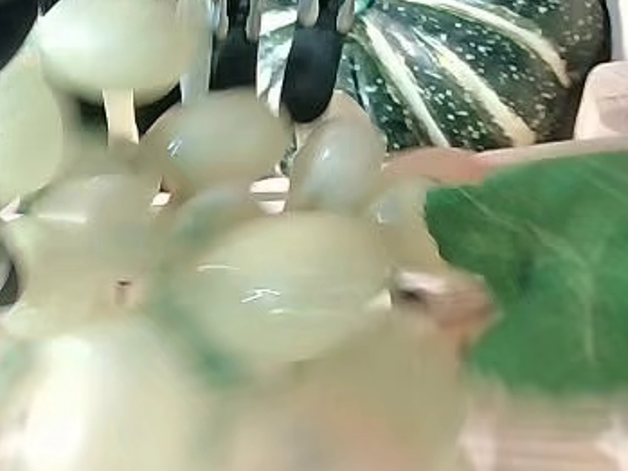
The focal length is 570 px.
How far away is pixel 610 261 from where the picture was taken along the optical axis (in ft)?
0.487

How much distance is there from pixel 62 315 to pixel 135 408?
22mm

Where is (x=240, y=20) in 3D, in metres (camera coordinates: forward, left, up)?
(0.127, 0.016, 0.049)

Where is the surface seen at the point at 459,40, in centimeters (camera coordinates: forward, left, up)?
(31.9, -7.5, 10.4)

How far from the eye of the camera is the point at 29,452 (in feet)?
0.301

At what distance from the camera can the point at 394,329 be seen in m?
0.117

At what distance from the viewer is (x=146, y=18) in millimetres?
112

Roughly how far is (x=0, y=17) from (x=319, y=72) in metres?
0.084

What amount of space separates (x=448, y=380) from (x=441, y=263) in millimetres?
24

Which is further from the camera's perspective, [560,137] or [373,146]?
[560,137]

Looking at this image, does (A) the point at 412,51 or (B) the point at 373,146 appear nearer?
(B) the point at 373,146

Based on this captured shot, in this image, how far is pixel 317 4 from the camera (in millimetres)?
124

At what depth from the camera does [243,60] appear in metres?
0.131

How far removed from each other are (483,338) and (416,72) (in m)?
0.222

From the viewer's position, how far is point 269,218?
11.1 centimetres

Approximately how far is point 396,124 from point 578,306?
0.202m

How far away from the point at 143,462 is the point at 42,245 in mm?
44

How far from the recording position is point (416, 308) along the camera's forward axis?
4.84 inches

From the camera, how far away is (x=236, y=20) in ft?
0.414

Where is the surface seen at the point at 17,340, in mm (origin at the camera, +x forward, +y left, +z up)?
(100, 54, -20)
